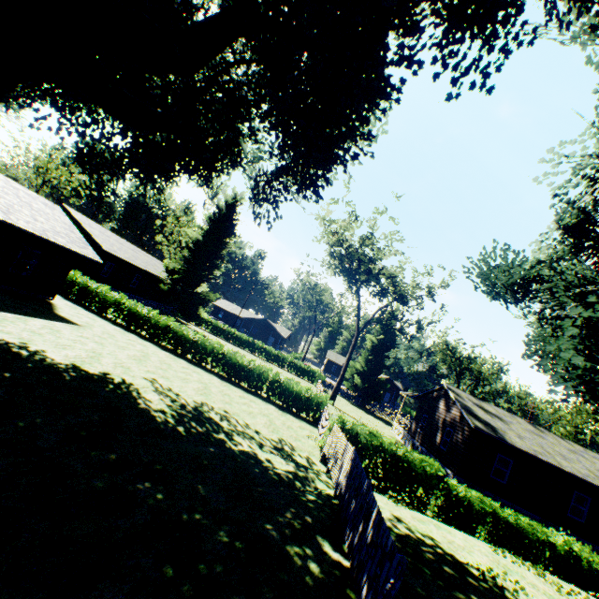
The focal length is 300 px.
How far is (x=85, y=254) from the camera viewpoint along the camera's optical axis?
18.9 m

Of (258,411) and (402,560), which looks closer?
(402,560)

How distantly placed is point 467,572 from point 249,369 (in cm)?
1618

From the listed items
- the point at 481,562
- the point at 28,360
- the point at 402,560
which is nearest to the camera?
the point at 402,560

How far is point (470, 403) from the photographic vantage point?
22.9 meters

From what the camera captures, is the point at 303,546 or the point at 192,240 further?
the point at 192,240

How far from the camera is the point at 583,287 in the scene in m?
14.0

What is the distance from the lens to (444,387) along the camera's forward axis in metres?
26.0

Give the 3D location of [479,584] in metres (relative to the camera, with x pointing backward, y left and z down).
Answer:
(-6.55, -3.94, 6.24)

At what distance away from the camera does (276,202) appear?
1455 cm

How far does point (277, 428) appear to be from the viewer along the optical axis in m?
15.4

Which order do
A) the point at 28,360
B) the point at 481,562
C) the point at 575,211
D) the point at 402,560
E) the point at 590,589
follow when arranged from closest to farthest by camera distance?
the point at 402,560 → the point at 481,562 → the point at 28,360 → the point at 590,589 → the point at 575,211

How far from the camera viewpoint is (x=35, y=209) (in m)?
18.4

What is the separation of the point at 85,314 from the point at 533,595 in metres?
24.3

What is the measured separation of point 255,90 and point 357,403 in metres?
41.3

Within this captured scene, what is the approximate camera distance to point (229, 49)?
48.7ft

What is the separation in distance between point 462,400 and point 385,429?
13.1 m

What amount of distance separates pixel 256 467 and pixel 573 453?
25.4 meters

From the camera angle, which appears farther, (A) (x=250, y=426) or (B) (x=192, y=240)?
(B) (x=192, y=240)

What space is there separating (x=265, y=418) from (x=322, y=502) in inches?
345

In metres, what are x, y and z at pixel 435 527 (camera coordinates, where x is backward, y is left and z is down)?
(-9.37, -4.26, 7.13)

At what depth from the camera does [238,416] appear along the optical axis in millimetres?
14258

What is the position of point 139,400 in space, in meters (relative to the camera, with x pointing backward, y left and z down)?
(-10.97, 5.84, 3.68)
